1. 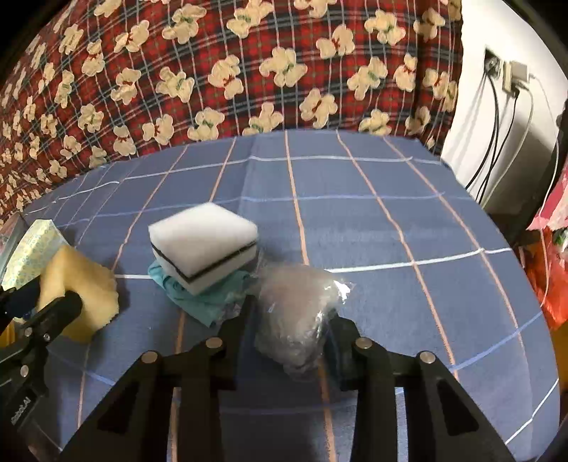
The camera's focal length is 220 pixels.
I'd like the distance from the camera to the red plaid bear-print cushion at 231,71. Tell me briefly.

Depth: 26.5cm.

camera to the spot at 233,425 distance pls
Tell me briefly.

Somewhere near 8.6cm.

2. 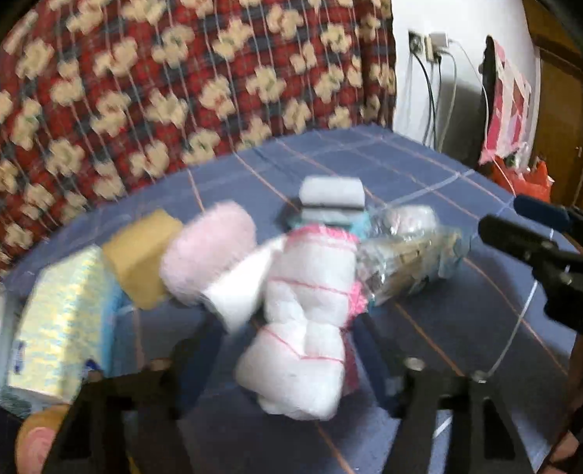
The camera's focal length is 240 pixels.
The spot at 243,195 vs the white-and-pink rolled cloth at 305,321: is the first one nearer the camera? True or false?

False

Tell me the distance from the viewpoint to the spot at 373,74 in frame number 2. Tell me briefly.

Roughly 44.1cm.

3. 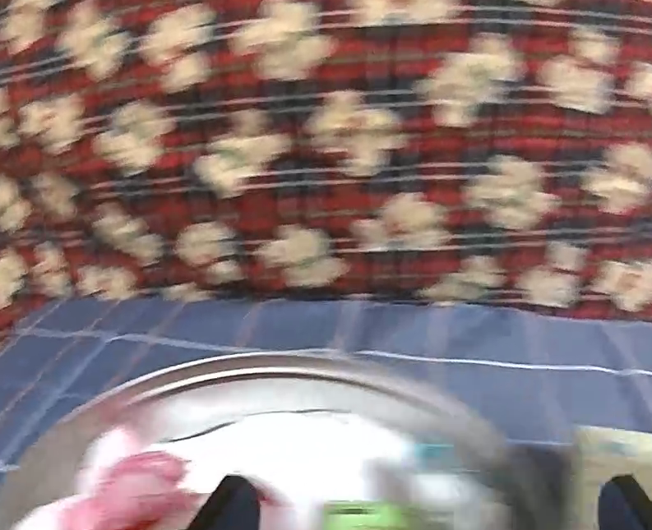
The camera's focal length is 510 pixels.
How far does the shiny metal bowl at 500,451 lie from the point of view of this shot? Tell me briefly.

Somewhere near 21.9cm.

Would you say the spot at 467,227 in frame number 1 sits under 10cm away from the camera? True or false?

False

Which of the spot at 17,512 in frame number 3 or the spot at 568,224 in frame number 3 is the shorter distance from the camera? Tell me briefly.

The spot at 17,512 in frame number 3.

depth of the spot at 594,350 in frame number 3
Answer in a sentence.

It's roughly 40.8cm from the lens.

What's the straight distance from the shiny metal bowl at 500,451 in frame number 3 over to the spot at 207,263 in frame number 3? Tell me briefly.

Best guess: 36.4cm.

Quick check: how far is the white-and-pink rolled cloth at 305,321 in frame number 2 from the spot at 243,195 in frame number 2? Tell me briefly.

About 21.8cm.

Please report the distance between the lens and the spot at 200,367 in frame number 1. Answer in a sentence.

Its depth is about 6.1cm.

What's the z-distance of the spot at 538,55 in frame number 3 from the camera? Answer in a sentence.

I'd say 36.5cm.

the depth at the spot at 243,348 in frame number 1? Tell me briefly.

7.7cm, roughly.

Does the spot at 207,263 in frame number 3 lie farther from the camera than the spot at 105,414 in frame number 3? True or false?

True

